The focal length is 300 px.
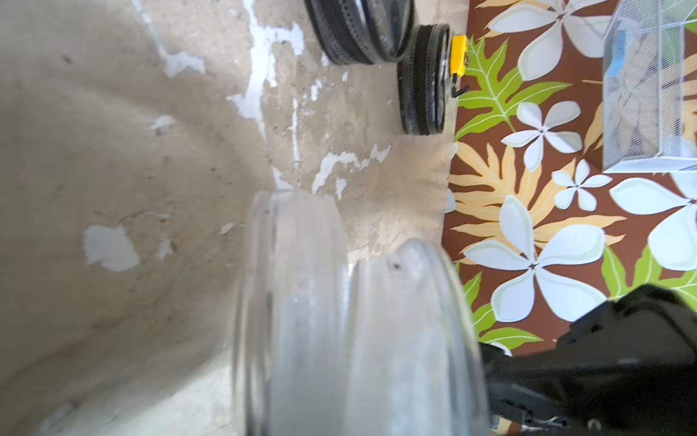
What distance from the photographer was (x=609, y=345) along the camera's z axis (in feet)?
0.410

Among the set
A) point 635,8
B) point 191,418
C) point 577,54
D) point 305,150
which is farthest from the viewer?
point 577,54

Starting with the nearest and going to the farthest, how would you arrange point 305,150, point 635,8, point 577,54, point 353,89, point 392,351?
1. point 392,351
2. point 305,150
3. point 353,89
4. point 635,8
5. point 577,54

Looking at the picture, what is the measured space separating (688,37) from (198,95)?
84.9cm

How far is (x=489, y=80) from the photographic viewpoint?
69.2 cm

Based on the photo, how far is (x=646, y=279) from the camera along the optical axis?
0.574m

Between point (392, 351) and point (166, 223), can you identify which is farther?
point (166, 223)

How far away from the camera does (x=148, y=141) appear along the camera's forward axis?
0.090 meters

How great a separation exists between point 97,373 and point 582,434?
0.155 metres

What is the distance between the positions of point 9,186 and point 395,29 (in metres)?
0.186

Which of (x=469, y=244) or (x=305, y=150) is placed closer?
(x=305, y=150)

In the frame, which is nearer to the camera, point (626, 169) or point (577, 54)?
point (626, 169)

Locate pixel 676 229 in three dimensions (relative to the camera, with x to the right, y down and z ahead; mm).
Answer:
(594, 18, 553)

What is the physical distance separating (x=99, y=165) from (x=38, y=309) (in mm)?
37

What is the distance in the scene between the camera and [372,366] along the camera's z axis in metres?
0.070

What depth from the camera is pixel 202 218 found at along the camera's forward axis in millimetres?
112

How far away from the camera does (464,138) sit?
720mm

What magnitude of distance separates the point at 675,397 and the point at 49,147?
227 millimetres

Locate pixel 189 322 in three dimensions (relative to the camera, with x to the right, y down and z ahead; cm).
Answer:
(-6.1, 3.7, 11.4)

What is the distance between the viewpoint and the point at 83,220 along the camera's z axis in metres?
0.079

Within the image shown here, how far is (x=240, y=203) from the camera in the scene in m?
0.128

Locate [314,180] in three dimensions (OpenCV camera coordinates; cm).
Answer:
(-2.1, -2.2, 17.8)

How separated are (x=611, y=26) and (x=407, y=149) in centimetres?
52.5
